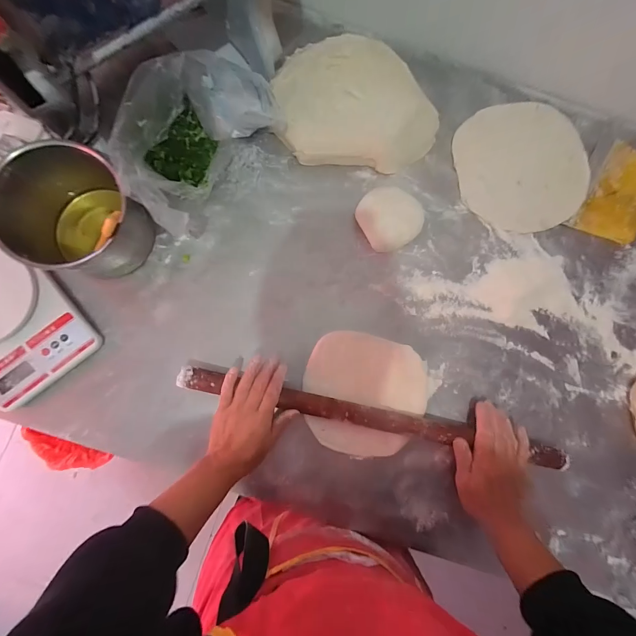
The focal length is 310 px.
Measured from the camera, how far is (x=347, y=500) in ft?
1.489

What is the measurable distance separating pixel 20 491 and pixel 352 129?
152.9 centimetres

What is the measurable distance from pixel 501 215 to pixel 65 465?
1.194 m

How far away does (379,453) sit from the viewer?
455 millimetres

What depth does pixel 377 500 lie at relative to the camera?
45.7 cm

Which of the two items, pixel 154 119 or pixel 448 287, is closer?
pixel 154 119

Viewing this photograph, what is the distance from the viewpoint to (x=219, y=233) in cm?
48.5

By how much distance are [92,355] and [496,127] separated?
28.51 inches

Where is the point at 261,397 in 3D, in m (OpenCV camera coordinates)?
(-0.075, 0.106, 0.411)

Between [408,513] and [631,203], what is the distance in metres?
0.629

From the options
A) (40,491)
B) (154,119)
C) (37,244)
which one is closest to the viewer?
(154,119)

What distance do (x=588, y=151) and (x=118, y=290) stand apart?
820 millimetres

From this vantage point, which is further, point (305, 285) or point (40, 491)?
point (40, 491)

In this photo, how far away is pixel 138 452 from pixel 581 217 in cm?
80.3

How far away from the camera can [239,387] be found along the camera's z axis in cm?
41.5

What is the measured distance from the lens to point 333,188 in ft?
1.648

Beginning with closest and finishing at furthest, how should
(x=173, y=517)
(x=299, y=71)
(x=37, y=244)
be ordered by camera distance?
(x=173, y=517), (x=37, y=244), (x=299, y=71)

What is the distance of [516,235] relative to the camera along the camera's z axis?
51.9 centimetres

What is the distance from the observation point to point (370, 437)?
46.1cm

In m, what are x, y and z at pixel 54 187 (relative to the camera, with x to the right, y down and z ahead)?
(-0.351, -0.173, 0.411)

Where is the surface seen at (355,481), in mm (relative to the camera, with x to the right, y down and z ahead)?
(56, 244, 460)

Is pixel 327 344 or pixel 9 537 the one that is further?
pixel 9 537

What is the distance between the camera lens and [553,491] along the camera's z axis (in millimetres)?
481
